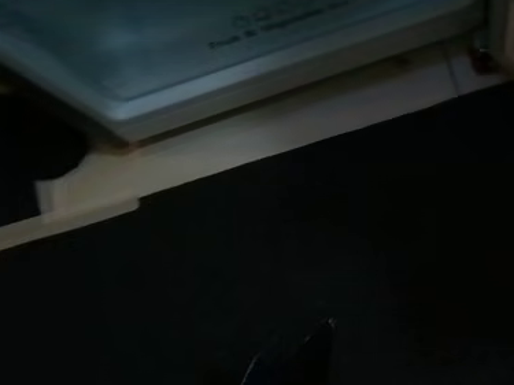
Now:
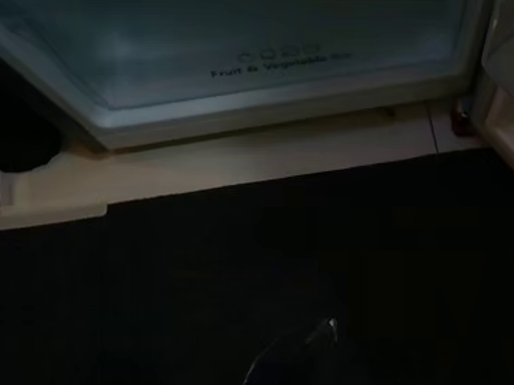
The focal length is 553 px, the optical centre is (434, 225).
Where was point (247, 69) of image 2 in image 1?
[245, 34]
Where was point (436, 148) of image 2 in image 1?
[457, 90]
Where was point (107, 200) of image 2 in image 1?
[138, 194]
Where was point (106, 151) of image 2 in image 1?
[129, 145]
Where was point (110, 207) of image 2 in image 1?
[141, 201]
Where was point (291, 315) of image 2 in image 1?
[332, 284]
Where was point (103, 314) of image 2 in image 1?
[151, 305]
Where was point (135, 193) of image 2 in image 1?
[163, 183]
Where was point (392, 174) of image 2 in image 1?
[416, 125]
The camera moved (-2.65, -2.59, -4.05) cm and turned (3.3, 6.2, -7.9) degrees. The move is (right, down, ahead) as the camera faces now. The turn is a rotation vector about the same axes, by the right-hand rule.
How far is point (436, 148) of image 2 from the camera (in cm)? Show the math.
Match in image 1: (457, 90)
Lens distortion: small
Without the rotation = (457, 90) rotated by (-3.3, -6.2, 7.9) degrees = (413, 124)
Shift in y = 124 − 148 = -24 px
Pixels from centre = 124 − 225 = -101 px
Depth = (focal length × move down − pixels from centre × move ahead) ÷ shift = (553 × (-2.59) − (-101) × (-4.05)) ÷ (-24) = (-1432.27 − 409.05) ÷ (-24) = -1841.32 ÷ (-24) = 76.7 cm
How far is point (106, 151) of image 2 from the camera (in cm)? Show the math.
Match in image 1: (129, 145)
Lens distortion: small
Without the rotation = (129, 145) rotated by (-3.3, -6.2, 7.9) degrees = (62, 125)
Shift in x = 62 − 106 = -44 px
Pixels from centre = 62 − 434 = -372 px
Depth = (focal length × move right − pixels from centre × move ahead) ÷ shift = (553 × (-2.65) − (-372) × (-4.05)) ÷ (-44) = (-1465.45 − 1506.6) ÷ (-44) = -2972.05 ÷ (-44) = 67.5 cm
